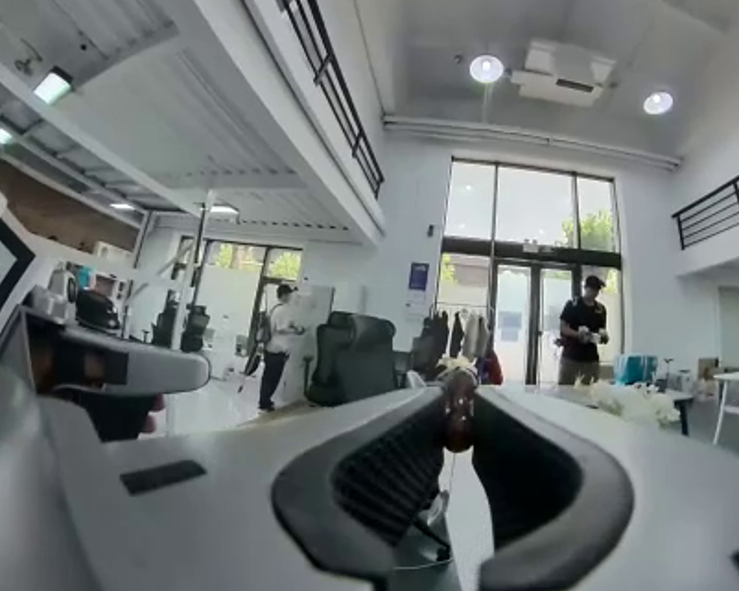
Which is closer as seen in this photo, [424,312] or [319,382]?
[319,382]

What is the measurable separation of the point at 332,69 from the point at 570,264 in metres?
4.79

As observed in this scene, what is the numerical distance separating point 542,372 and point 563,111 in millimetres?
5142

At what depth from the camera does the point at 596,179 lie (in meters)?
4.05

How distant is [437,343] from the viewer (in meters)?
4.17

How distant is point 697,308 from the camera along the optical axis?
288.1 centimetres

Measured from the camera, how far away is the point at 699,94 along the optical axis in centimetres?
183.4

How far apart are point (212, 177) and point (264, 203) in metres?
0.97

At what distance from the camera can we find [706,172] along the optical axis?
2.16 m

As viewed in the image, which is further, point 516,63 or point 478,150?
point 478,150

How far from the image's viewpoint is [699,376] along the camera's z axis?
272.7 centimetres

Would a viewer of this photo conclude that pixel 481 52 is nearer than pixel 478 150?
Yes

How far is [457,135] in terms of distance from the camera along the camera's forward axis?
449.6 centimetres

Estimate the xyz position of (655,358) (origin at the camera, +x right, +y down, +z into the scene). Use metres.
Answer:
(3.764, 1.053, 2.514)

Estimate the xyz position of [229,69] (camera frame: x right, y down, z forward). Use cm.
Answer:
(-97.5, -132.8, 141.5)

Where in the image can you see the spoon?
(457,405)

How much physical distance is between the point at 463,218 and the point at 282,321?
3.46m

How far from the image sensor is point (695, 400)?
8.130ft
